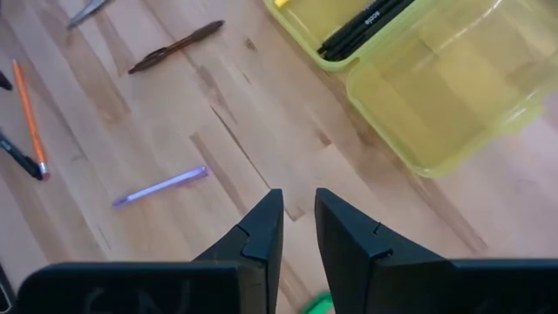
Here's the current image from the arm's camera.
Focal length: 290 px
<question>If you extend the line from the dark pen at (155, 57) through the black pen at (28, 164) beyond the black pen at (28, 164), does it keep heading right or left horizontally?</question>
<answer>Left</answer>
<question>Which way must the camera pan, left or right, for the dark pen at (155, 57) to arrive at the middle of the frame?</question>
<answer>Left</answer>
